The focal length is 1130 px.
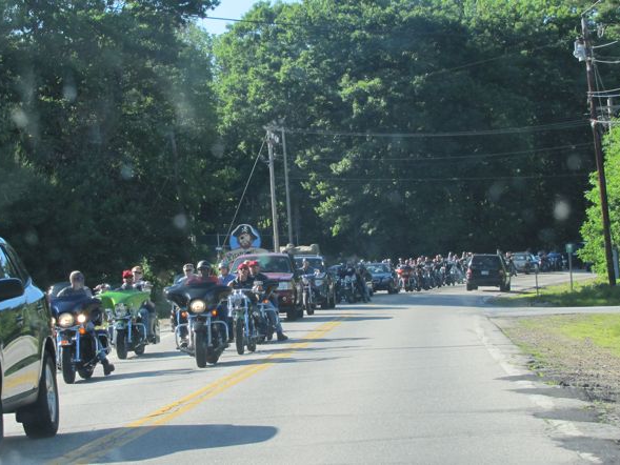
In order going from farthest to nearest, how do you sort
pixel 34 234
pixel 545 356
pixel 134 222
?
pixel 134 222, pixel 34 234, pixel 545 356

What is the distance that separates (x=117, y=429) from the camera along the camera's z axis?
11683 mm

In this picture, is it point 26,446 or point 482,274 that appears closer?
point 26,446

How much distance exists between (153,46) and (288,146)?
984 inches

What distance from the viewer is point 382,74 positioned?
7376 cm

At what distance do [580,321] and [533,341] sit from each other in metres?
7.91

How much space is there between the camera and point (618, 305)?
39275 mm

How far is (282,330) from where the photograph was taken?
26999 millimetres

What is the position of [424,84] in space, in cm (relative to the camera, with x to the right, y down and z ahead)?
(735, -948, 7264)

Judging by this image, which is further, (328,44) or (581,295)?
(328,44)

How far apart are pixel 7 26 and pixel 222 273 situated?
21.3m

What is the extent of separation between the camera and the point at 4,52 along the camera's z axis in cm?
4510

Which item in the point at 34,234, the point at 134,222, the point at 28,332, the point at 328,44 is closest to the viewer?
the point at 28,332

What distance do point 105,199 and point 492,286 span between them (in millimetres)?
20845

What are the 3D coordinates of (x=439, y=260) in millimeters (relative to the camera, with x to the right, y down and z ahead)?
(7534, 1623, 65955)

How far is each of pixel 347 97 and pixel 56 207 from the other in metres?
34.3

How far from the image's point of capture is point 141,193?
5317 cm

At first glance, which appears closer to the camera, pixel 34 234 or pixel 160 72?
pixel 34 234

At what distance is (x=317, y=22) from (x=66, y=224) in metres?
38.1

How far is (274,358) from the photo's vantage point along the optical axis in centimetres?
2044

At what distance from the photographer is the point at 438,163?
7464 cm

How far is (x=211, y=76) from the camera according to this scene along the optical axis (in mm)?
58894

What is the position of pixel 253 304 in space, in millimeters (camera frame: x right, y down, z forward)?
(-1133, 1437, 22576)
